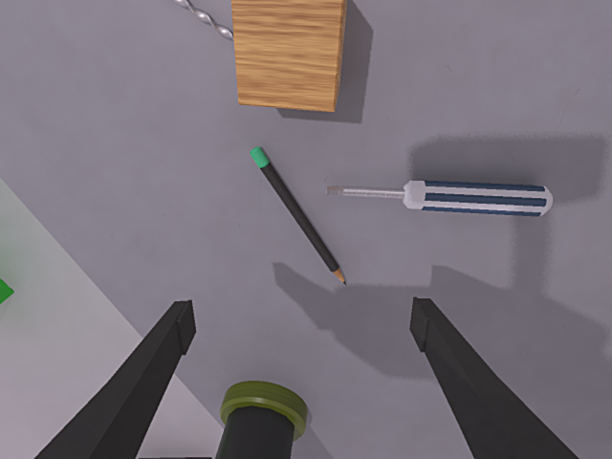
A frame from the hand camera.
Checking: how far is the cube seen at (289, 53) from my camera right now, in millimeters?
131 mm
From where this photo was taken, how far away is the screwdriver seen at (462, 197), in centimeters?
18.2 cm
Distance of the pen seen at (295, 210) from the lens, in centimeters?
21.2 cm
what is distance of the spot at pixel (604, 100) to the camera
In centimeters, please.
16.2 cm
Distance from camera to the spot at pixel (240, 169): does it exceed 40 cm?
No
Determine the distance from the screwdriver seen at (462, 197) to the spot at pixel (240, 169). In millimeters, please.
128 mm
